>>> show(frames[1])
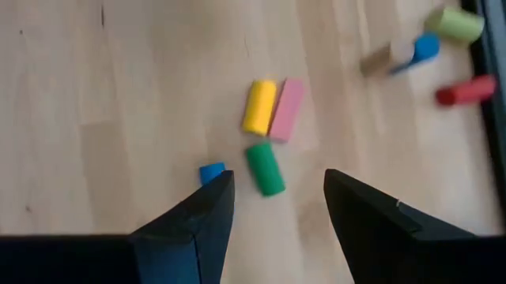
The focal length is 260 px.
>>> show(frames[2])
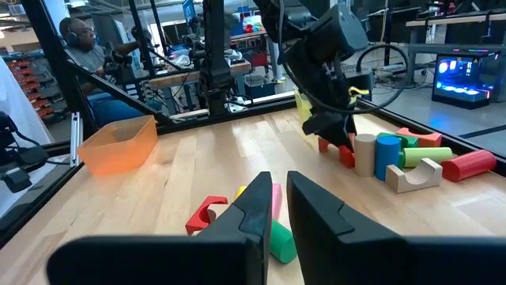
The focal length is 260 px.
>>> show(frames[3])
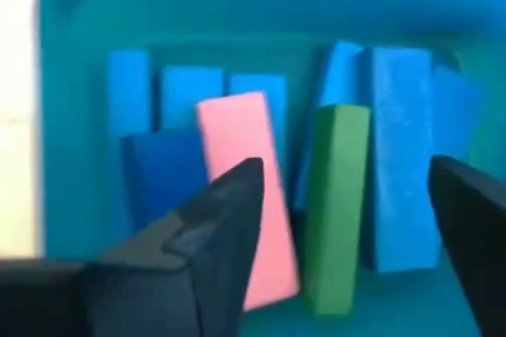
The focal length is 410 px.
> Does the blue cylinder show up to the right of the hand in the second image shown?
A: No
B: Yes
B
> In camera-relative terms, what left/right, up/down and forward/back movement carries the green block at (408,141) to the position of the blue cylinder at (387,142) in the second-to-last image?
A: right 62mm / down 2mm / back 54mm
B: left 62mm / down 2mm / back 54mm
B
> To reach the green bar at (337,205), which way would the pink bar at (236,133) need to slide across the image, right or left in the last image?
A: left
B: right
B
